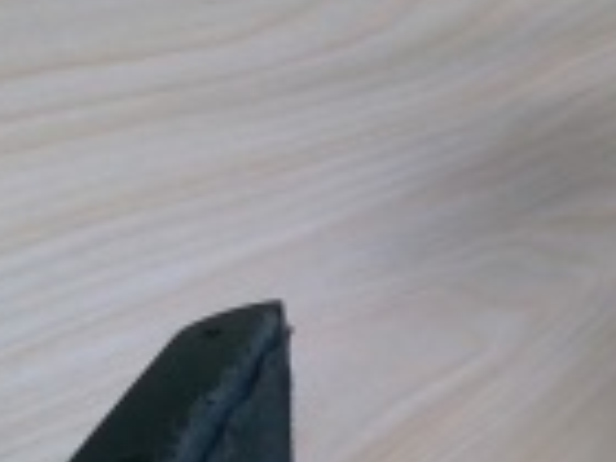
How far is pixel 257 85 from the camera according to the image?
33.1 cm

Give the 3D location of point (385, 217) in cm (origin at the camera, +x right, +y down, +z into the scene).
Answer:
(2.6, -0.4, 31.6)

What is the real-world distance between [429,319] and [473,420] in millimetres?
36

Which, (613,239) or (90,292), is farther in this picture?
(613,239)

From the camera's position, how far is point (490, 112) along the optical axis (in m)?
0.366

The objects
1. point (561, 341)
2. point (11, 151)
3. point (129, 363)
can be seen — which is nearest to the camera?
point (129, 363)

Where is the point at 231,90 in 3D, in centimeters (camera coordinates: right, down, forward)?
(-2.3, -4.5, 32.6)

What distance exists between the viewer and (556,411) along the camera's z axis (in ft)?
0.962

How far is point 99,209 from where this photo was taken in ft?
0.926

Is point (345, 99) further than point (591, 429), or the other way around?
point (345, 99)

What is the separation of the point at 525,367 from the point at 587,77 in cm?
15.9

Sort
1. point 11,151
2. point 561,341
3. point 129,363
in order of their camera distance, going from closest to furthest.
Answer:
point 129,363 < point 11,151 < point 561,341

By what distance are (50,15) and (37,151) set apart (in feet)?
0.178

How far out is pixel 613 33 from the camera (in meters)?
0.429

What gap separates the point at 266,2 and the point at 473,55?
0.084 meters

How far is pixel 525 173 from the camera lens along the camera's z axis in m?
0.353

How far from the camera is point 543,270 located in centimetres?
32.7

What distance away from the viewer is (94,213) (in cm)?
28.1

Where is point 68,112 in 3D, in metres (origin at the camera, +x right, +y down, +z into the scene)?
(-0.067, -0.034, 0.299)

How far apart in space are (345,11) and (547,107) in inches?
3.48

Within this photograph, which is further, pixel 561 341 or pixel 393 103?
pixel 393 103

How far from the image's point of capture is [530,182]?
0.351 metres

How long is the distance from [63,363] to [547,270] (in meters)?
0.164
